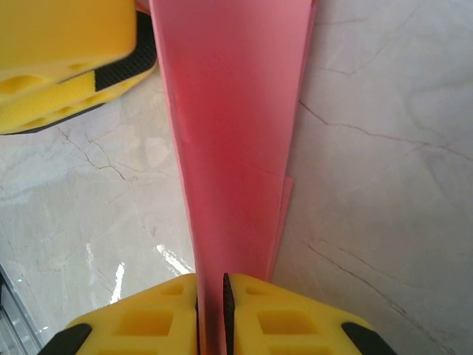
Aiming the tool tip at the pink paper sheet seen at (232, 30) without moving forward requires 5 millimeters to the right and 68 millimeters up.
